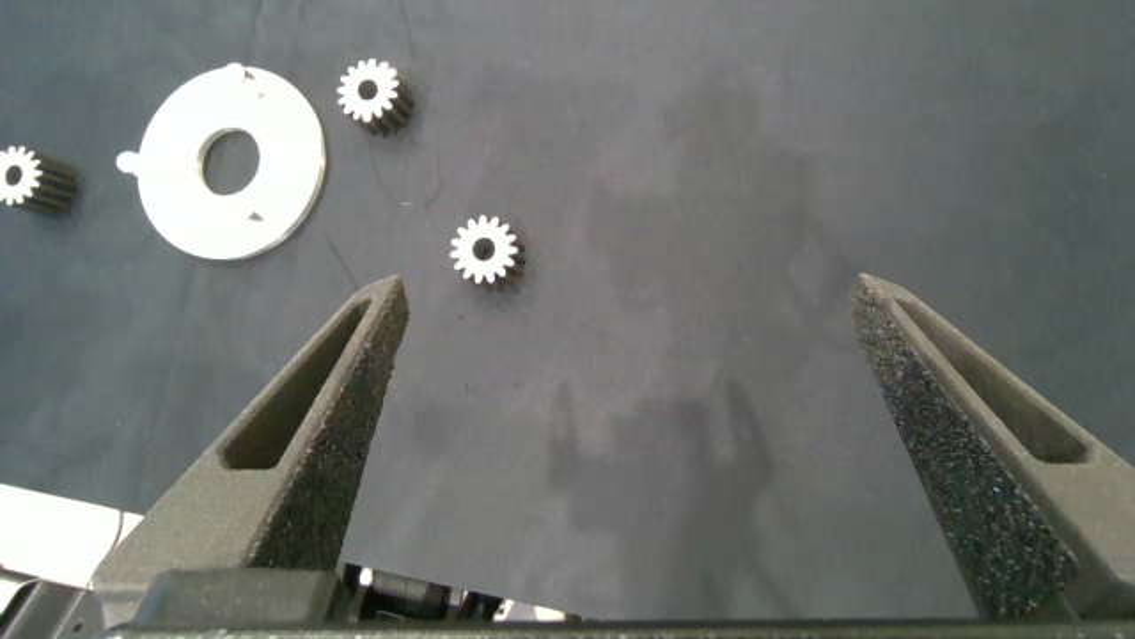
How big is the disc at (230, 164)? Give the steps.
True size ≈ 13.9 cm
Edges: (160, 235), (300, 94)
Size in pixels = √((300 - 160)² + (235 - 94)²) = 199 px
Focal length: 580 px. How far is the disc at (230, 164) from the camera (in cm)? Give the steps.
Distance from the camera = focal length · true size / size in pixels = 580 · 13.9 / 199 = 40.5 cm
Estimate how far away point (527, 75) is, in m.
0.385
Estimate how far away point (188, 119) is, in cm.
40.7
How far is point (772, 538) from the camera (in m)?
0.335
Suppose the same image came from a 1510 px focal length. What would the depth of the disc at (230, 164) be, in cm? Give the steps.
Distance from the camera = focal length · true size / size in pixels = 1510 · 13.9 / 199 = 105.5 cm
